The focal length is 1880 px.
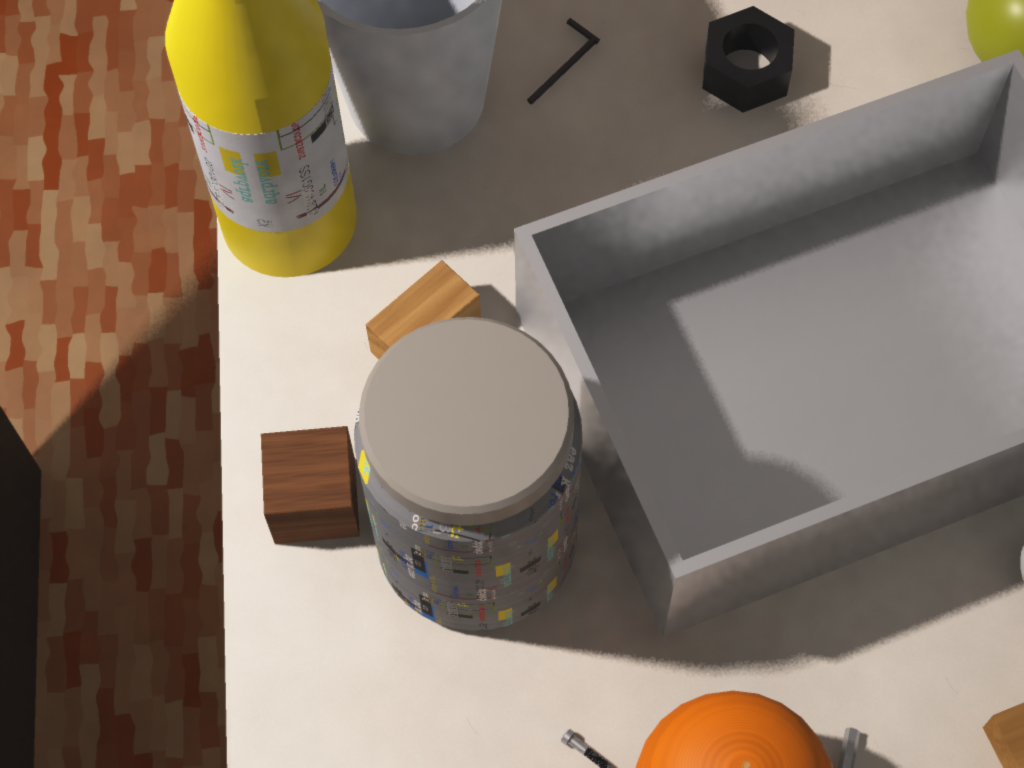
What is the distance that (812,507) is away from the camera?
2.512 feet

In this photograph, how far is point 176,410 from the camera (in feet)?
4.84

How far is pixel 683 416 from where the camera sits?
78.3cm

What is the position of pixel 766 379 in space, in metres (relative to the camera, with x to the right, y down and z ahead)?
(0.107, -0.002, 0.790)

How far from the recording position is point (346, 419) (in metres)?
0.79

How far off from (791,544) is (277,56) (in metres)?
0.26

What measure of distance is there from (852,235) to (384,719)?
29.1cm

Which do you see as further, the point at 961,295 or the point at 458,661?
the point at 961,295

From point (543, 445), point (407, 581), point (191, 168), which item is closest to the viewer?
point (543, 445)

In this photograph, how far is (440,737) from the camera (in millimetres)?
731

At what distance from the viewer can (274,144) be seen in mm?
721

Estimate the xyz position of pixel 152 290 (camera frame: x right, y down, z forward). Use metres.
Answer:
(-0.291, -0.076, 1.520)

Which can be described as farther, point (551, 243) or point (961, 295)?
point (961, 295)

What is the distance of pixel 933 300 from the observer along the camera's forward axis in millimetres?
805

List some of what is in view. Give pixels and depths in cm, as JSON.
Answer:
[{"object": "jar", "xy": [471, 471], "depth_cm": 63.9}, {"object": "cube", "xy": [309, 485], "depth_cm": 73.8}]

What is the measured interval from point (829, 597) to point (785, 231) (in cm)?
16.6

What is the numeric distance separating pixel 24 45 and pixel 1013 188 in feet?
3.45

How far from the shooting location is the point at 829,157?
78.3cm
